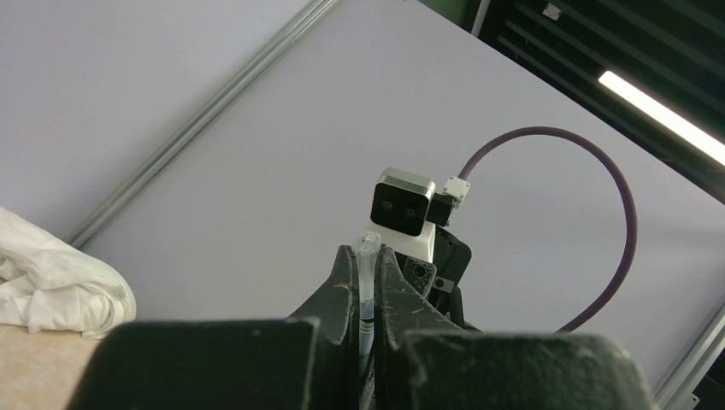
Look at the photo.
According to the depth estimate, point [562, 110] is 78.3 centimeters from the camera.
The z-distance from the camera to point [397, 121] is 80.4 centimeters.
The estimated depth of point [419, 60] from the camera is 83.2 centimeters.
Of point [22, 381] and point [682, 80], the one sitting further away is point [682, 80].
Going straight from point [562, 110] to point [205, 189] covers 78.4 centimeters.
